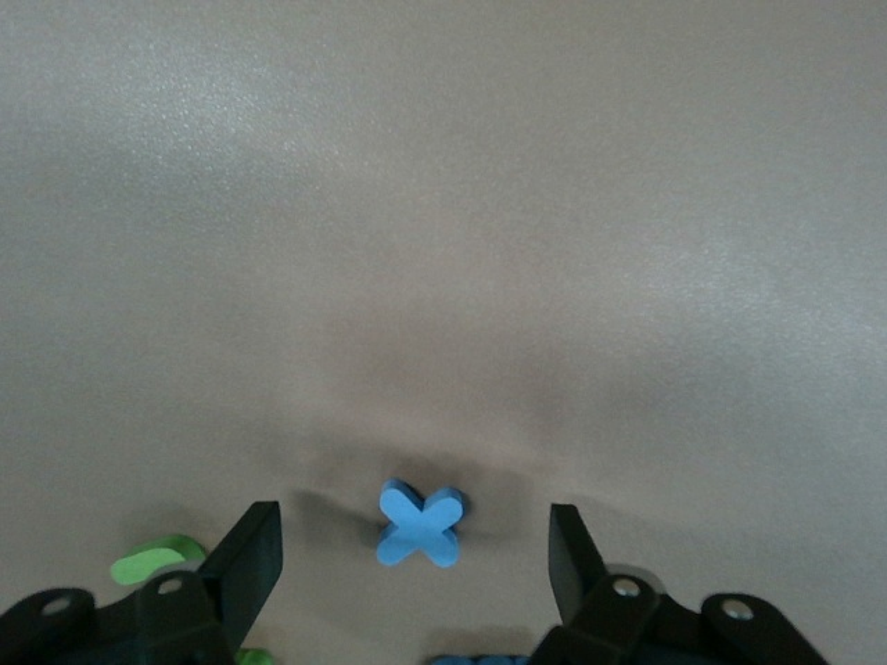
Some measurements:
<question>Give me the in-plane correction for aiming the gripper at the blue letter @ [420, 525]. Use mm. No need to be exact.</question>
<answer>2 mm to the right, 8 mm up</answer>
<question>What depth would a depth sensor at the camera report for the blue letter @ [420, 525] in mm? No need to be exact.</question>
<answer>156 mm</answer>
